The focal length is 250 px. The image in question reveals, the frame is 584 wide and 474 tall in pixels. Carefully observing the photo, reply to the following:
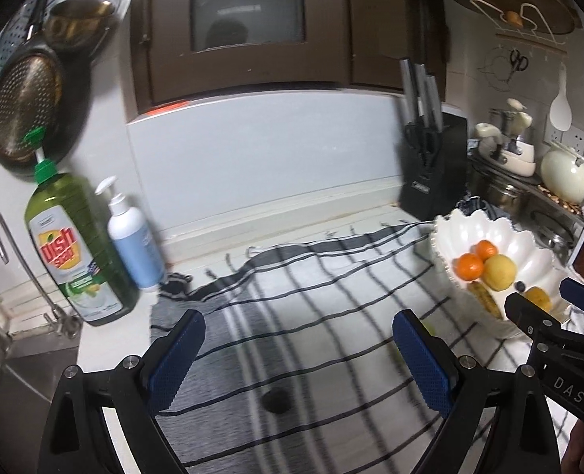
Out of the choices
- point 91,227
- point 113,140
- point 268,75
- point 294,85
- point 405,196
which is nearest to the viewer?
point 91,227

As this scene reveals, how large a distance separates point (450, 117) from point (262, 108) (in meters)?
0.373

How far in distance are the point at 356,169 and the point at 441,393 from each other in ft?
1.520

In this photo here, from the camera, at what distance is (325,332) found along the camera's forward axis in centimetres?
27.7

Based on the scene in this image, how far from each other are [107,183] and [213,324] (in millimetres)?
231

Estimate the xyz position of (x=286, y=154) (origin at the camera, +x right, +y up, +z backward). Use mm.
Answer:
(-10, 139, -398)

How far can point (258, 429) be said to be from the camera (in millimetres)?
182

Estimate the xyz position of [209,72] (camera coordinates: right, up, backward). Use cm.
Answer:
(-13.3, 26.5, -31.2)

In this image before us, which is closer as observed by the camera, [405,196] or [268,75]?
[268,75]

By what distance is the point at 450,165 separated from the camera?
0.395 meters

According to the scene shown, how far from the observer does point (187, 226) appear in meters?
0.389

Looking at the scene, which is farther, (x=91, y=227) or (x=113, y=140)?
(x=113, y=140)

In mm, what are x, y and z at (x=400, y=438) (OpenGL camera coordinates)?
(103, -194, -158)

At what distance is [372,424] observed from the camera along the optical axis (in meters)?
0.177

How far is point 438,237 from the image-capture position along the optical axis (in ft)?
1.111

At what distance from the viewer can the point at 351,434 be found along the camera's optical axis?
0.172 m

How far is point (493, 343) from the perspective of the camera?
0.220 m

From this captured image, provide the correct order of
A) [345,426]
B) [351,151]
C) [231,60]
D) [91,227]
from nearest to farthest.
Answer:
[345,426] → [91,227] → [231,60] → [351,151]

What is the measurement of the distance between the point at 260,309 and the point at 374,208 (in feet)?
1.143

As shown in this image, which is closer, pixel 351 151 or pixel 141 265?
pixel 141 265

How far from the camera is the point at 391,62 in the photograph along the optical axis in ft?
1.409

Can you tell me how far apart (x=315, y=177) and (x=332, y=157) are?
49mm

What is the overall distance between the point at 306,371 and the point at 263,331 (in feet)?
0.247
